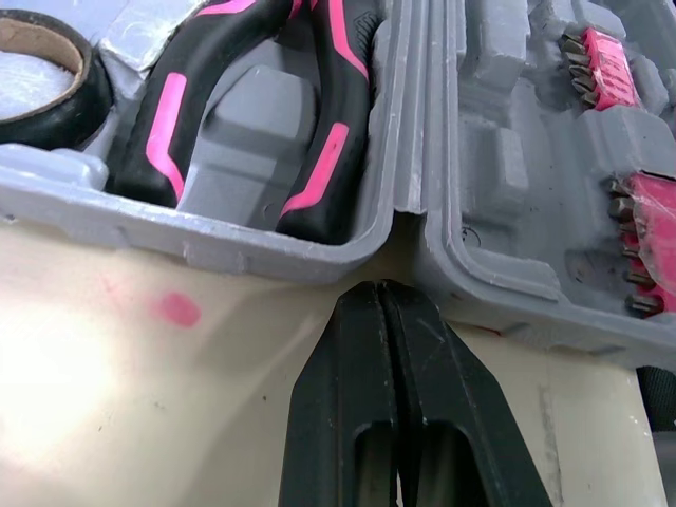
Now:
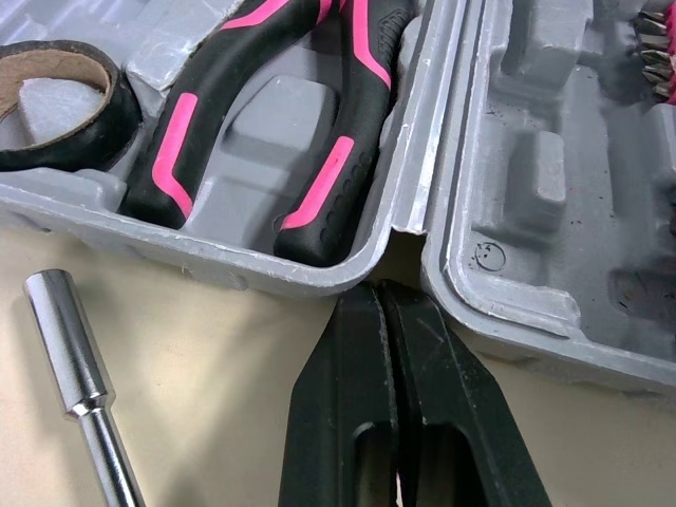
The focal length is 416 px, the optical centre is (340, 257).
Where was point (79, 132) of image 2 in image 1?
[55, 108]
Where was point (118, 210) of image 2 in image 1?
[106, 191]
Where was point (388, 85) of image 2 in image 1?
[367, 79]
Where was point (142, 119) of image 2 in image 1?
[113, 102]
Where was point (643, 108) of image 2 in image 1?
[575, 113]
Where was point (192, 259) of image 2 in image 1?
[200, 240]
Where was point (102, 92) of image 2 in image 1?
[69, 70]
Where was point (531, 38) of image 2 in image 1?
[484, 47]
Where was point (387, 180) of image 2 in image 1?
[384, 164]
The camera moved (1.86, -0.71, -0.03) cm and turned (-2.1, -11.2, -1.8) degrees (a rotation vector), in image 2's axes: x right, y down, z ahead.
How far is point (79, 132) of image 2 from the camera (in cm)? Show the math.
Match in image 1: (55, 108)
Lens distortion: small
With the camera's turn undone = (55, 108) rotated by (2.1, 11.2, 1.8) degrees = (163, 100)
Disparity in x = 163 - 79 = 84 px
Pixels from centre = 163 - 340 = -177 px
Depth = (focal length * move right - pixels from centre * move ahead) / disparity = (416 * 1.86 - (-177) * (-0.03)) / 84 = (773.76 - 5.31) / 84 = 768.45 / 84 = 9.1 cm
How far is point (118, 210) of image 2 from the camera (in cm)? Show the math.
Match in image 1: (106, 191)
Lens distortion: small
With the camera's turn undone = (106, 191) rotated by (2.1, 11.2, 1.8) degrees = (205, 176)
Disparity in x = 205 - 118 = 87 px
Pixels from centre = 205 - 340 = -135 px
Depth = (focal length * move right - pixels from centre * move ahead) / disparity = (416 * 1.86 - (-135) * (-0.03)) / 87 = (773.76 - 4.05) / 87 = 769.71 / 87 = 8.8 cm
